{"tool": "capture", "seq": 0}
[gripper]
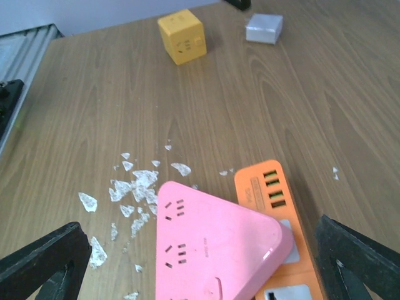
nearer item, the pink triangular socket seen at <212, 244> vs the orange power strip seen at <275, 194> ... The pink triangular socket
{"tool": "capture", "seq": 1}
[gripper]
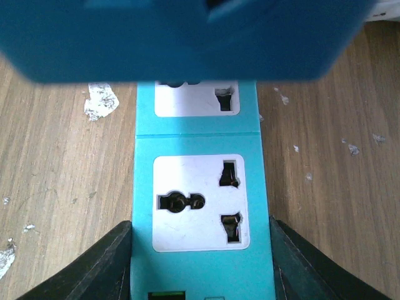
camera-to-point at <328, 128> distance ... 128mm
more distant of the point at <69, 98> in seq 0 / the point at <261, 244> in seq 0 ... The point at <69, 98> in seq 0
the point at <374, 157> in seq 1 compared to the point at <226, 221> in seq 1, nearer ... The point at <226, 221> in seq 1
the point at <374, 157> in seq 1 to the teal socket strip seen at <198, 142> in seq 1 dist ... 97mm
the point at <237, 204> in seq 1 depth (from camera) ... 86mm
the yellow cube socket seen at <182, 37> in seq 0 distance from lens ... 389mm
